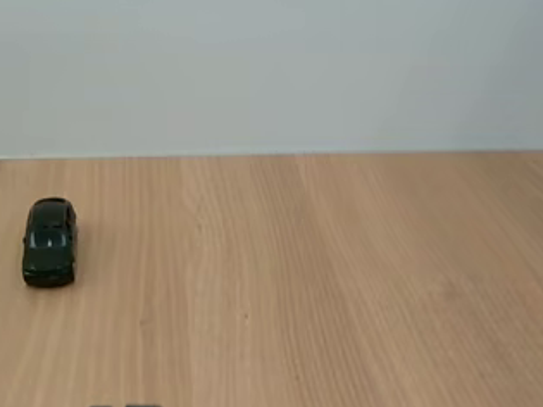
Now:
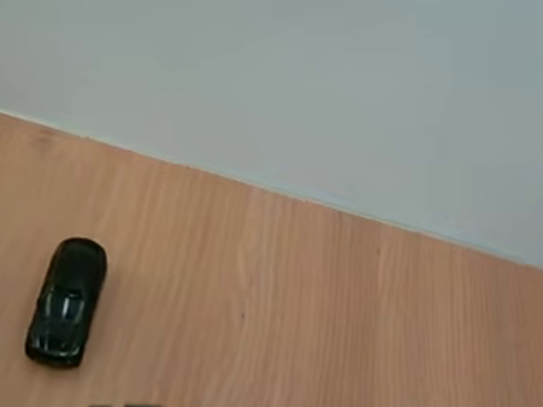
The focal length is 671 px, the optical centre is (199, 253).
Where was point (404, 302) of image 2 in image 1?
[329, 192]
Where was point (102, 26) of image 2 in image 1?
[22, 52]
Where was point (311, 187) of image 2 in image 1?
[226, 142]
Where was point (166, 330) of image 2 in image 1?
[138, 248]
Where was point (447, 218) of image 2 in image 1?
[342, 132]
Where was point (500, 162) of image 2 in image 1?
[360, 66]
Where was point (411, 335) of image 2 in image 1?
[342, 209]
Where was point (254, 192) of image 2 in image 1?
[182, 158]
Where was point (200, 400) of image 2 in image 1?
[183, 281]
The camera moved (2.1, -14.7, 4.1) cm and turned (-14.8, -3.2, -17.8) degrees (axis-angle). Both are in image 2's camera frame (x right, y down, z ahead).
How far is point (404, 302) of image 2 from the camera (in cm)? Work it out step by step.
Same point in image 1: (329, 192)
Lens distortion: small
Corrected for the turn = (329, 192) rotated by (14.8, 3.2, 17.8) degrees = (417, 63)
Parallax in y = 63 - 302 = -239 px
Pixels from centre = 63 - 253 = -190 px
Depth = (focal length * move down - pixels from centre * move ahead) / parallax = (671 * (-14.7) - (-190) * 4.1) / (-239) = (-9863.7 - (-779)) / (-239) = -9084.7 / (-239) = 38.0 cm
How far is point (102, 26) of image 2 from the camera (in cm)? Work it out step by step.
Same point in image 1: (22, 52)
Lens distortion: small
Corrected for the turn = (22, 52) rotated by (14.8, 3.2, 17.8) degrees = (147, -198)
Parallax in y = -198 - 26 = -224 px
Pixels from centre = -198 - 253 = -451 px
Depth = (focal length * move down - pixels from centre * move ahead) / parallax = (671 * (-14.7) - (-451) * 4.1) / (-224) = (-9863.7 - (-1849.1)) / (-224) = -8014.6 / (-224) = 35.8 cm
